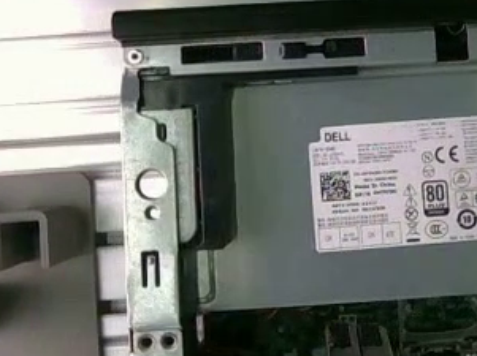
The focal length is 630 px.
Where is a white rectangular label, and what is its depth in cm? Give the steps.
Location: (442, 179)
Edges: (419, 121), (428, 243)
Size in the image = sqrt((428 - 419)^2 + (243 - 121)^2) = 122 px
Real size: about 4.2 cm
Distance = focal length * real size / size in the image = 630 * 4.2 / 122 = 21.7 cm
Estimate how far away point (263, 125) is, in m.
0.215
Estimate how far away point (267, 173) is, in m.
0.214
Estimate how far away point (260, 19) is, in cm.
20.6
